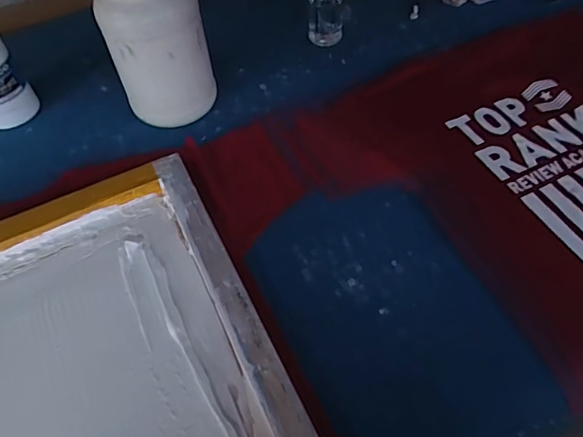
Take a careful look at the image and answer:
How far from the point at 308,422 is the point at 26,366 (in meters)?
0.36

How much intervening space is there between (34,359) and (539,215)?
0.71m

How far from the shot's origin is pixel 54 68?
978 mm

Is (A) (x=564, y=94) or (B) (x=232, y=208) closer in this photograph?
(B) (x=232, y=208)

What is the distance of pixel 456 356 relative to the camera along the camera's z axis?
0.59 m

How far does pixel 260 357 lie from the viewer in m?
0.57

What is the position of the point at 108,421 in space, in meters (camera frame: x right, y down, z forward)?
(-0.207, 0.229, 0.576)

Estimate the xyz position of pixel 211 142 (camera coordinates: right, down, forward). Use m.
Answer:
(-0.130, -0.125, 0.784)

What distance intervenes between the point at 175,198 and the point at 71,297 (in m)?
0.19

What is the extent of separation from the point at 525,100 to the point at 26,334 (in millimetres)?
873

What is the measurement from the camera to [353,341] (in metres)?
0.60

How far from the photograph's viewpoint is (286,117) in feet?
2.77

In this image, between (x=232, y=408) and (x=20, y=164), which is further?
(x=20, y=164)

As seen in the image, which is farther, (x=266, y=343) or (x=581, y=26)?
(x=581, y=26)

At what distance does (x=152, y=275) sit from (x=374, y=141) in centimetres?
39.8

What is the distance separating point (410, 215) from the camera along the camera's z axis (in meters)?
0.72

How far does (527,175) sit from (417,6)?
490mm

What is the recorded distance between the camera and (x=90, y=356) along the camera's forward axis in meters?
0.62

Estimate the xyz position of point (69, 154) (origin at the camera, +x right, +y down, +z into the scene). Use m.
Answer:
(-0.377, -0.111, 0.826)

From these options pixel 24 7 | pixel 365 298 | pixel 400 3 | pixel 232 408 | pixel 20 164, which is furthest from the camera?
pixel 24 7

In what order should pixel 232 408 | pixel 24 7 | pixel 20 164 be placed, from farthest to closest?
pixel 24 7 → pixel 20 164 → pixel 232 408

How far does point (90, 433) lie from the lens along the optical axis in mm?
572

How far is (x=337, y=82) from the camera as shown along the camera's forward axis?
0.90 meters
